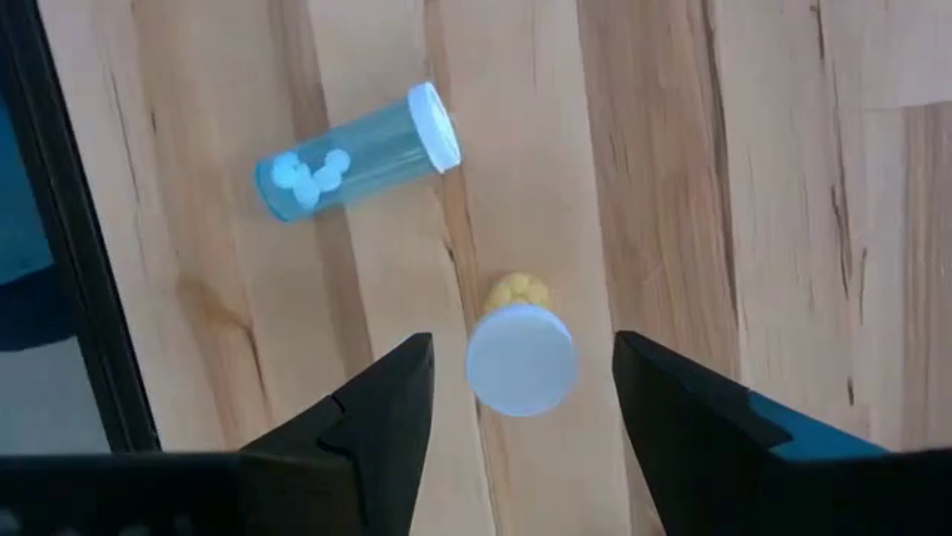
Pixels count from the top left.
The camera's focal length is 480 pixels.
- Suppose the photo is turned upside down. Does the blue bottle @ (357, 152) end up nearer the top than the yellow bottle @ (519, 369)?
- No
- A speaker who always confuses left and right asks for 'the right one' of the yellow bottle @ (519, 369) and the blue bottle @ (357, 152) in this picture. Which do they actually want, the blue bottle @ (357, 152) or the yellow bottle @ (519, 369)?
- The blue bottle
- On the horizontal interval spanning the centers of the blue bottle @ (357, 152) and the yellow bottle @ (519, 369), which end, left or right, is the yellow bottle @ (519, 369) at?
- Right
